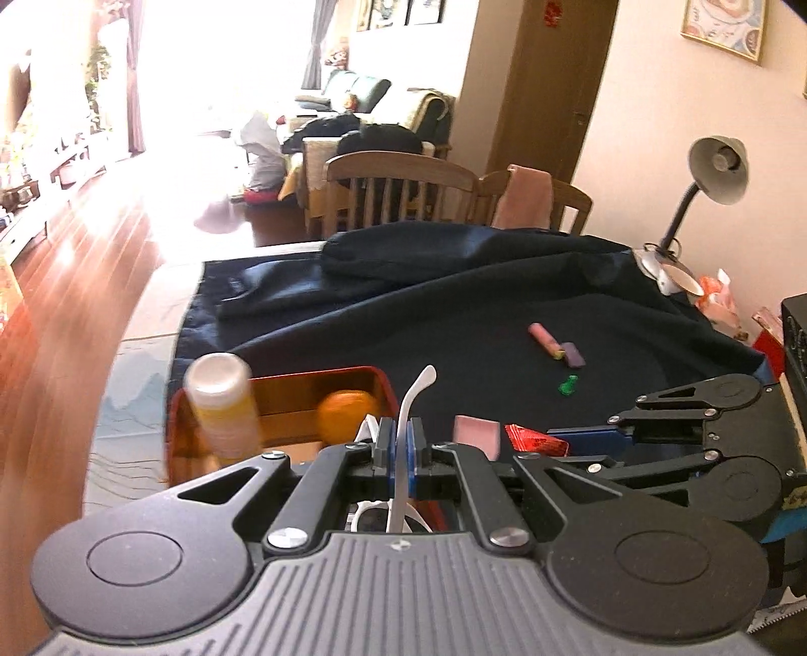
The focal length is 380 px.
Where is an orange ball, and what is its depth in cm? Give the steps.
Pixel: (343, 411)
Opposite edges: (317, 420), (379, 411)
Size in the image = √((379 − 317)² + (420 − 411)²) = 63 px
True size ≈ 5.2 cm
Depth = focal length × true size ÷ size in the image = 380 × 5.2 ÷ 63 = 31.4 cm
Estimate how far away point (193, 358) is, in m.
0.381
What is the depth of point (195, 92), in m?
3.243
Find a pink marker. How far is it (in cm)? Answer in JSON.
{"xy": [542, 335], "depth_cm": 48.5}
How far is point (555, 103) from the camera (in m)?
2.031
